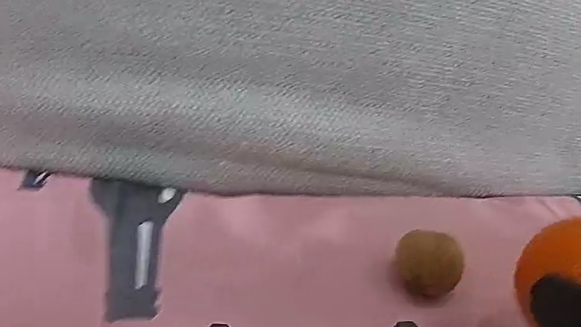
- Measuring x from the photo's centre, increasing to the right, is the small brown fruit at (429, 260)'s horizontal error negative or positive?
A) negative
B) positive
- B
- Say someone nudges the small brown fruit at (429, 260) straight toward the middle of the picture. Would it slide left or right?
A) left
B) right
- A
